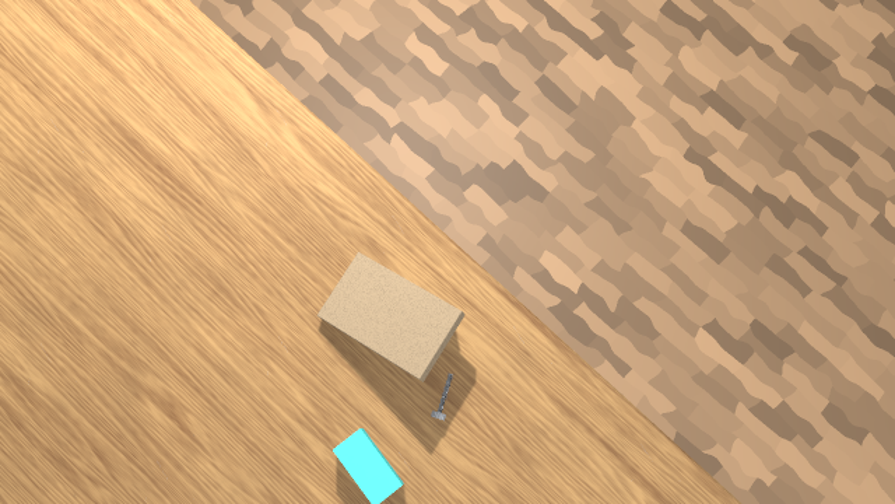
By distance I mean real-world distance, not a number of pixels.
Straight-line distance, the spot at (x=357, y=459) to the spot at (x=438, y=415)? 90 millimeters
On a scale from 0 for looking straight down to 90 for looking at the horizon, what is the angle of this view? 10 deg
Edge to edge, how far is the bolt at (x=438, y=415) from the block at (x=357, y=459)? 60 millimeters
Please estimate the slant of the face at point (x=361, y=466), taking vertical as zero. 90 deg
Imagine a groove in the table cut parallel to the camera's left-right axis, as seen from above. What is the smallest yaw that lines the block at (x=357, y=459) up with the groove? 52 deg
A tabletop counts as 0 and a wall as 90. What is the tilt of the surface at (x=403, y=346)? 18 deg
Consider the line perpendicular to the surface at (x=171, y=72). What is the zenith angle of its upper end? 0 deg
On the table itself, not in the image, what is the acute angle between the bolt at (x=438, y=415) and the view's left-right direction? 73 deg
